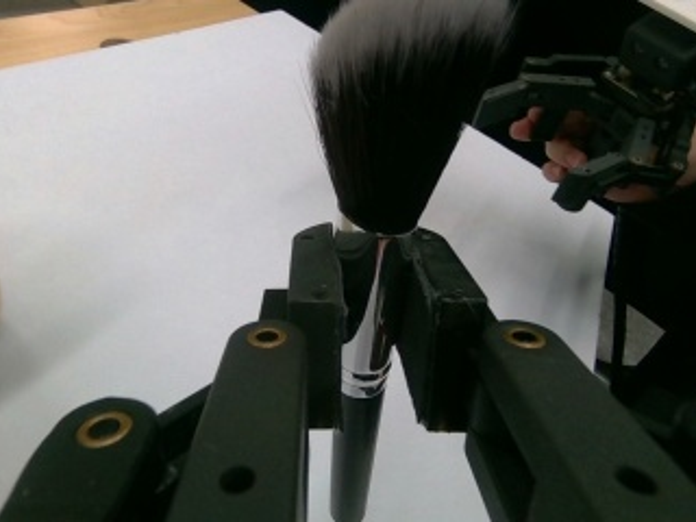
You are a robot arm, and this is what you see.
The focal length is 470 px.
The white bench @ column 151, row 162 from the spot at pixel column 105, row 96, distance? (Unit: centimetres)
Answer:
8.4
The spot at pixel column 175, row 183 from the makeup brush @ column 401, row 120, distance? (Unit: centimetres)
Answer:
29.1
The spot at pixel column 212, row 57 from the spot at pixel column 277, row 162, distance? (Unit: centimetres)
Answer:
16.2
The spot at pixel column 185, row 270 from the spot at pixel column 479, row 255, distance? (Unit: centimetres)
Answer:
24.9
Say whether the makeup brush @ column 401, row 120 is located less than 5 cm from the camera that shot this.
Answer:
No.
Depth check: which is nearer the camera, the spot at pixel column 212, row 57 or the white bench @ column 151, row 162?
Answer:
white bench @ column 151, row 162
